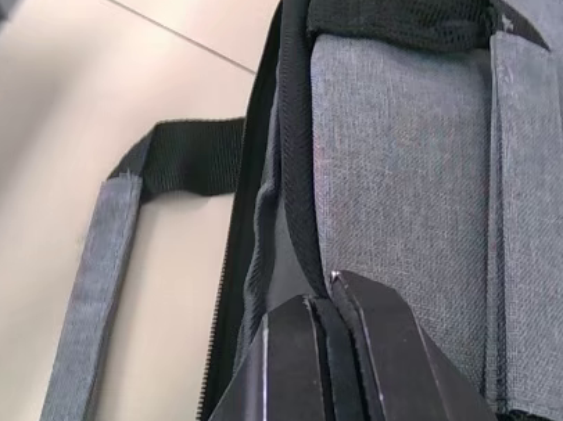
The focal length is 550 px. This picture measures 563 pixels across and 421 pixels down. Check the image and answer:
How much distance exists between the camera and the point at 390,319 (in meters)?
0.072

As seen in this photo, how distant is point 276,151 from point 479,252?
0.048 m

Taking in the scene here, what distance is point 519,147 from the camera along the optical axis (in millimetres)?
118

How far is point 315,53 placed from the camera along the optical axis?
0.128m

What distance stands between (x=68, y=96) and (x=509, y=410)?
190 mm

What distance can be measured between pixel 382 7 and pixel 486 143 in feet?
0.137

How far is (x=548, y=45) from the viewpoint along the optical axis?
0.152 metres

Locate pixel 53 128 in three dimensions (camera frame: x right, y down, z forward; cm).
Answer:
(-8.4, -3.0, 20.3)

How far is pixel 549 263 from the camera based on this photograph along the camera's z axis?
0.339 feet

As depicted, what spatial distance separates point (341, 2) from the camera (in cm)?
13.4

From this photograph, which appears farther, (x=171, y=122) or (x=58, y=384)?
(x=171, y=122)

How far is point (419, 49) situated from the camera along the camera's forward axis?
13.3 cm

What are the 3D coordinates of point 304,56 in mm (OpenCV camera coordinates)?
(5, -35, 128)

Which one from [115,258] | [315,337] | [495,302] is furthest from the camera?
[115,258]

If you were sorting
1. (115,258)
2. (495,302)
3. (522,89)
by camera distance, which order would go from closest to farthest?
(495,302) < (522,89) < (115,258)

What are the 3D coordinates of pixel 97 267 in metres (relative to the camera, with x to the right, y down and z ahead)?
(-0.058, 0.018, 0.170)

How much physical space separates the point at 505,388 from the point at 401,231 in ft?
0.114

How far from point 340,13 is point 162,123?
92 mm

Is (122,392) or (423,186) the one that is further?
(122,392)

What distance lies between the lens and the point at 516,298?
0.097 meters

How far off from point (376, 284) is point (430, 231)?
0.105ft

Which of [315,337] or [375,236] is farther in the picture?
[375,236]

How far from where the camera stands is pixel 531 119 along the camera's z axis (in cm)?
12.4
